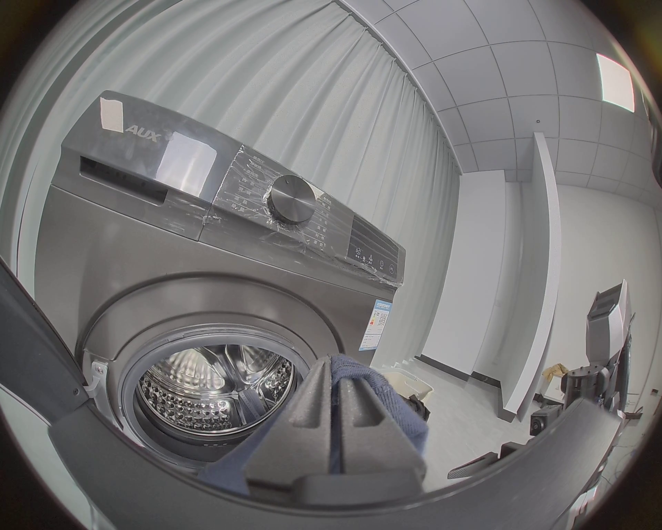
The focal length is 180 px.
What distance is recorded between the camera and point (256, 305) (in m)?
0.215

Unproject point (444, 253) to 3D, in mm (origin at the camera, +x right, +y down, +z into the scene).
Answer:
(1447, -138, 2031)

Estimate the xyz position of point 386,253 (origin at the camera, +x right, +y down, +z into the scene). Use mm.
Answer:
(111, -22, 342)

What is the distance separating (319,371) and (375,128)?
58.06 inches

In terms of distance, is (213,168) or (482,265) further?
(482,265)

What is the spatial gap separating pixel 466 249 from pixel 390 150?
5.741 feet

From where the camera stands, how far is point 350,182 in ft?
3.292

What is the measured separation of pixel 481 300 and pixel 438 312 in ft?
1.877

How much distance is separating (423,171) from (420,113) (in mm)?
744

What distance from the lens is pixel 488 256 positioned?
1.821 meters

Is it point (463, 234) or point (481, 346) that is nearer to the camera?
point (481, 346)

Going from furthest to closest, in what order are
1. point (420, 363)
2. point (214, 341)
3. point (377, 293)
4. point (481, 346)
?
point (420, 363) > point (481, 346) > point (377, 293) > point (214, 341)

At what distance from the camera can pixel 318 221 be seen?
0.237 m

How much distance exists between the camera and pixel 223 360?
1.464 feet

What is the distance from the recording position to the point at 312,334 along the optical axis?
27.4cm

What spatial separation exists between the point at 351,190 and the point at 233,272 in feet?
3.202

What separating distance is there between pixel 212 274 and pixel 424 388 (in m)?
1.036

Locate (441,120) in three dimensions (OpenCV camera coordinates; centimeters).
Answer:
(139.3, -181.4, 163.2)

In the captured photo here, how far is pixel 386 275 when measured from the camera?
13.29 inches

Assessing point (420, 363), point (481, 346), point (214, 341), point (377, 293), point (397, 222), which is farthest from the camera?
point (420, 363)

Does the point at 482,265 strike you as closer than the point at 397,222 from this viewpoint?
No

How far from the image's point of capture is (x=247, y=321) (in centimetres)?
21.3

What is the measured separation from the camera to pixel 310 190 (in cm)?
21.5
